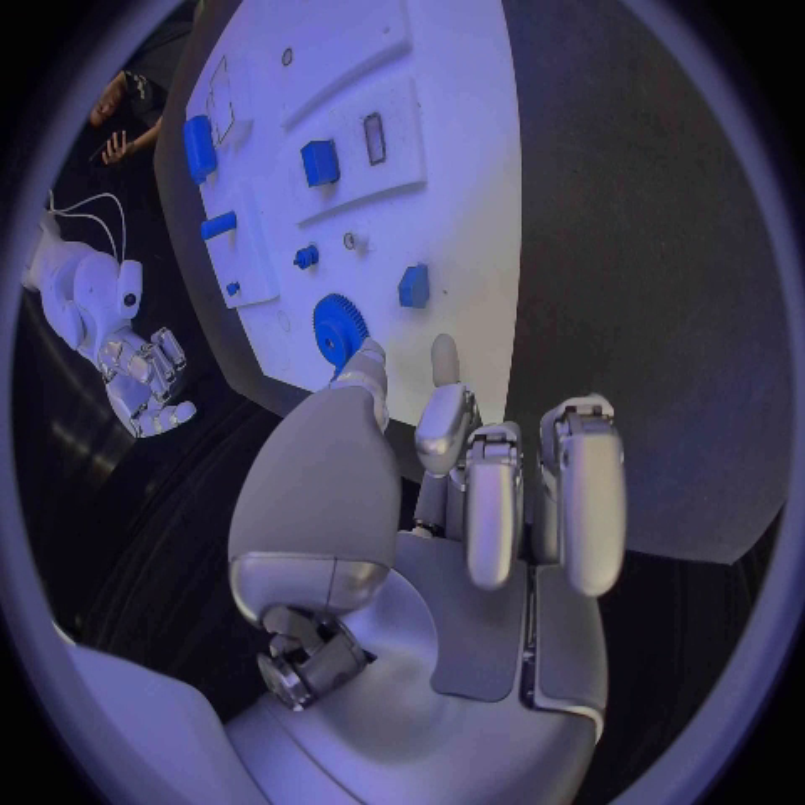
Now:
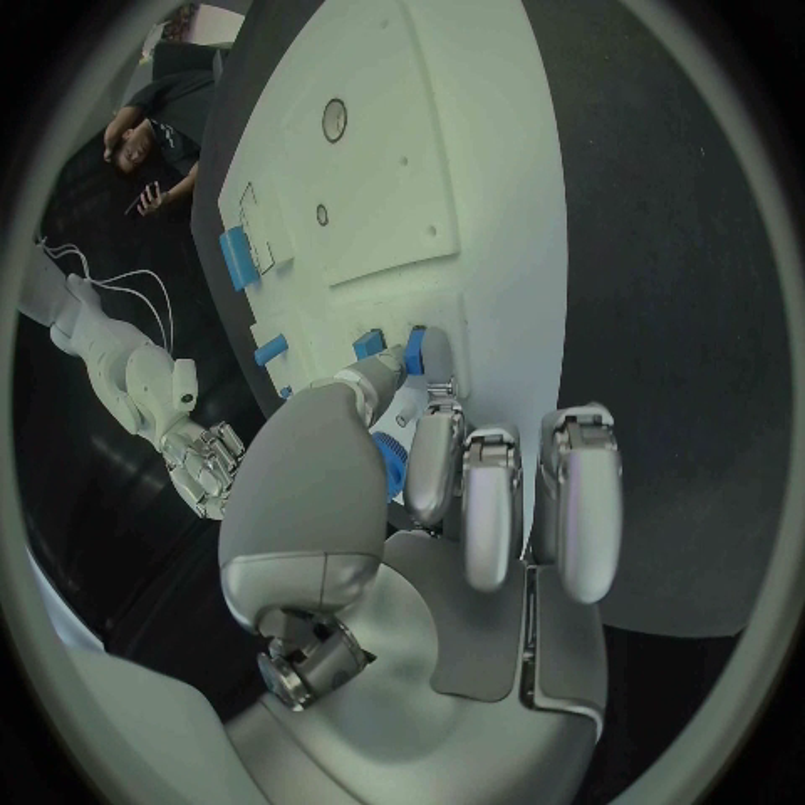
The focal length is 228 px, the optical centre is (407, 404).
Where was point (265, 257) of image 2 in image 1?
[226, 121]
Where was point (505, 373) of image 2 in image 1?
[465, 150]
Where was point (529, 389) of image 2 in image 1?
[492, 164]
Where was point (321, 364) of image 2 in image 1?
[270, 235]
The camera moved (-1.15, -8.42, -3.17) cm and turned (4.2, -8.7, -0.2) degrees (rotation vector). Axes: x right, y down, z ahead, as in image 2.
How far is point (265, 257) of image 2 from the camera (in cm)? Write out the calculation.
Same point in image 1: (226, 121)
Lens distortion: too large to triangulate
Depth ≈ 16.7 cm
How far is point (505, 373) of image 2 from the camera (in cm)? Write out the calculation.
Same point in image 1: (465, 150)
Lens distortion: too large to triangulate
Depth ≈ 12.1 cm
